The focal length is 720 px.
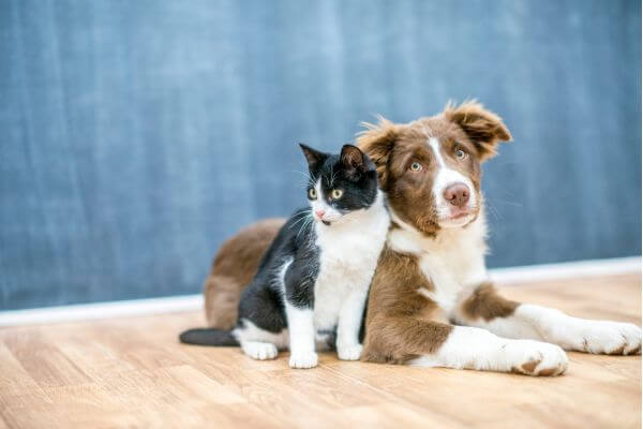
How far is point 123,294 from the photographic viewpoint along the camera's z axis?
320 centimetres

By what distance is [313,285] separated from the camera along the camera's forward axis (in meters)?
2.04

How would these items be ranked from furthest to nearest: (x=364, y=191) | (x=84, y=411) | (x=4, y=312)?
(x=4, y=312) > (x=364, y=191) > (x=84, y=411)

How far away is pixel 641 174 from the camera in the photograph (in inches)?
159

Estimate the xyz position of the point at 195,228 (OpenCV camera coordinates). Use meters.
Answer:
(-0.58, 0.07, 3.29)

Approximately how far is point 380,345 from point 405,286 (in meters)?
0.19

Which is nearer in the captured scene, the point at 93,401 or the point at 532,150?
the point at 93,401

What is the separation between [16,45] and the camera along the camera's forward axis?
3066 mm

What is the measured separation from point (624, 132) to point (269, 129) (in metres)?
2.00

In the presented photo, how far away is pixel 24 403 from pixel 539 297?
2.11 meters

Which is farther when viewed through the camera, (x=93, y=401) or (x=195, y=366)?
(x=195, y=366)

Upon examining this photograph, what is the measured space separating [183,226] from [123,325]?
55 centimetres

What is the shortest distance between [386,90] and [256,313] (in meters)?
1.74

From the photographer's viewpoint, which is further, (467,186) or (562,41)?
(562,41)

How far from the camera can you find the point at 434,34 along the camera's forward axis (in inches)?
143

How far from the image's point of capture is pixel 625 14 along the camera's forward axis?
394cm

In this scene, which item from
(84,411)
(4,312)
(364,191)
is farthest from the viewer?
(4,312)

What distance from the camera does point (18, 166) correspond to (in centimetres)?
307

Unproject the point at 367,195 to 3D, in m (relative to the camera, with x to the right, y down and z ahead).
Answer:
(0.13, -0.05, 2.03)

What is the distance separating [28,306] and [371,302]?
173 centimetres

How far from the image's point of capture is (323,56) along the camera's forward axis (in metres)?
3.46

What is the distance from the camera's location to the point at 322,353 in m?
2.22

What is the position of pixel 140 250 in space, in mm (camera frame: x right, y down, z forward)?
(-805, 160, 3207)
